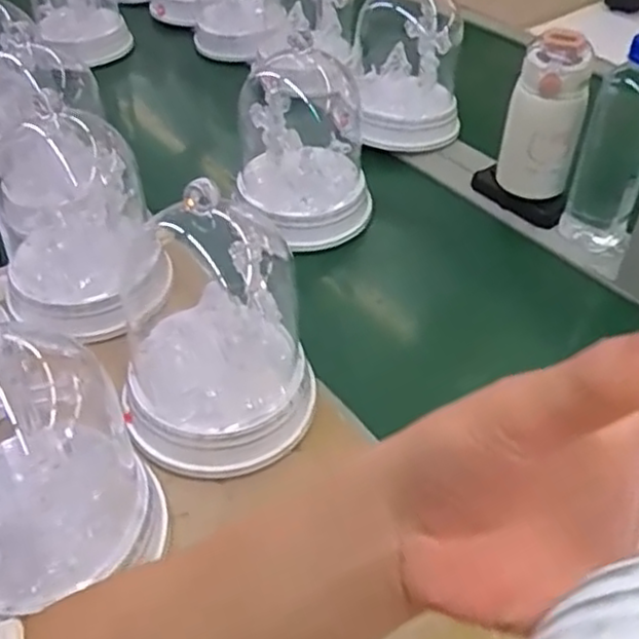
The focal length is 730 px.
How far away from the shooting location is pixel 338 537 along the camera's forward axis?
0.27 meters

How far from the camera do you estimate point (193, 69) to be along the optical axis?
3.572 feet

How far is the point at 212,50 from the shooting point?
1.08 meters

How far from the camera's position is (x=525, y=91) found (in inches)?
27.71

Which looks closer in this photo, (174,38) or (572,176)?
(572,176)

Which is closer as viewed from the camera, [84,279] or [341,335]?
[84,279]

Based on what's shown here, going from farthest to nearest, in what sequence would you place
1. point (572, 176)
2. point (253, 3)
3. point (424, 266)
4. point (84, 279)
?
point (253, 3) > point (424, 266) > point (572, 176) > point (84, 279)

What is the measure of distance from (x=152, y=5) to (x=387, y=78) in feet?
1.78

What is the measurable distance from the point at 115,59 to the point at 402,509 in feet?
3.35

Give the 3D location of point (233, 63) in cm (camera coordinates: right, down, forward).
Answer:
(-13.0, -38.9, 106.7)

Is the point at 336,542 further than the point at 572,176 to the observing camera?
No

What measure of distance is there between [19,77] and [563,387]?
778 millimetres

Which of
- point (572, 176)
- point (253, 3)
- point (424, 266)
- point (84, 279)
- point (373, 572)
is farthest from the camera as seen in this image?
point (253, 3)

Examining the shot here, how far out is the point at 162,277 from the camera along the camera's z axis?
0.64 metres

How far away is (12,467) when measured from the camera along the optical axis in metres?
0.48

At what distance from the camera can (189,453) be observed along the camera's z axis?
53.9 cm

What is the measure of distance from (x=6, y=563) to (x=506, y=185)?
602mm

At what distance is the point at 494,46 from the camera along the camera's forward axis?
1104mm

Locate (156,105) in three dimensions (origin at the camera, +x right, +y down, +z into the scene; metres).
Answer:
(-0.257, -0.338, 1.111)

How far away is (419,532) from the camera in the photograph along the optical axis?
252mm

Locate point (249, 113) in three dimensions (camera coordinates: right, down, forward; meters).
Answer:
(-0.073, -0.215, 0.738)

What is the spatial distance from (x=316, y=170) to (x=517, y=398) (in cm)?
55.1

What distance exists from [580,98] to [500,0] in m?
1.08
